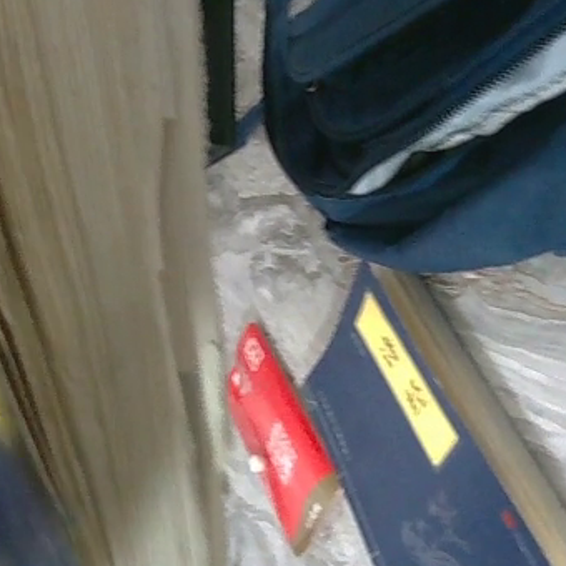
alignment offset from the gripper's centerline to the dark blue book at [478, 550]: 100 mm right, 176 mm down
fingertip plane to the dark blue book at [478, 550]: 142 mm
